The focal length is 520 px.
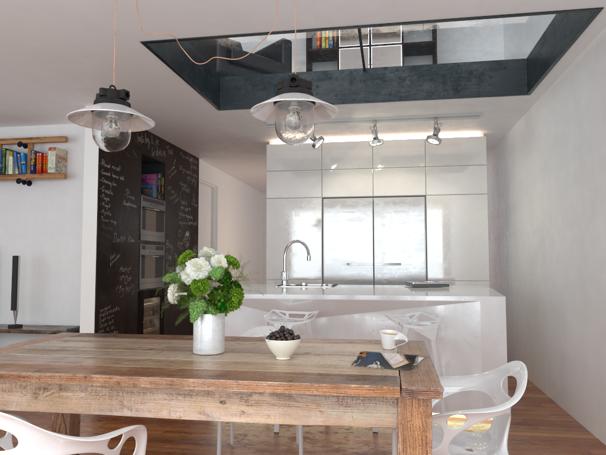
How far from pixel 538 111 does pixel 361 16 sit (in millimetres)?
2293

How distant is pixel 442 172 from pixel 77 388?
458 cm

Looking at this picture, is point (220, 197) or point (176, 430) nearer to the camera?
point (176, 430)

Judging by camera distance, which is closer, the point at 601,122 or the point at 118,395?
the point at 118,395

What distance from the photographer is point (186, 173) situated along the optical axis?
21.8 feet

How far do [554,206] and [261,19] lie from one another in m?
2.67

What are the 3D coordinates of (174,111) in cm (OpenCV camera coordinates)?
(-119, -108, 487)

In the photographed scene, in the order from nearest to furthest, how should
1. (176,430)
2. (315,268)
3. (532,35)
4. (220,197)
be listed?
(176,430), (532,35), (315,268), (220,197)

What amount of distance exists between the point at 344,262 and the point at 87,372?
4.13 m

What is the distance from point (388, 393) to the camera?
5.29 feet

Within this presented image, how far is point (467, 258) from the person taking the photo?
554cm

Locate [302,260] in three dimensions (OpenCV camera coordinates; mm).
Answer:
(-10, 371, 5828)

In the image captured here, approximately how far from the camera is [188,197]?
6710mm

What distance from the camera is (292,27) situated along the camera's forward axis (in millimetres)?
3129

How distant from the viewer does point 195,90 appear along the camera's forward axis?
4.29 meters

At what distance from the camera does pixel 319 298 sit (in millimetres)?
3848

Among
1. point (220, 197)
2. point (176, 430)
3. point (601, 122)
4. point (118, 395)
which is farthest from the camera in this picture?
point (220, 197)

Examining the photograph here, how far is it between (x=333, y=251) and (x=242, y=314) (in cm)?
202

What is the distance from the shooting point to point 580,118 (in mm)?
3538

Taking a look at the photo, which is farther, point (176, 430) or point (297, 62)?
point (297, 62)

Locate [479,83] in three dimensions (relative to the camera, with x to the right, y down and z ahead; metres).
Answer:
(1.49, -1.22, 4.44)

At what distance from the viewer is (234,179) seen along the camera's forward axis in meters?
8.72

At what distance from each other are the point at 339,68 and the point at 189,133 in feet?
6.32
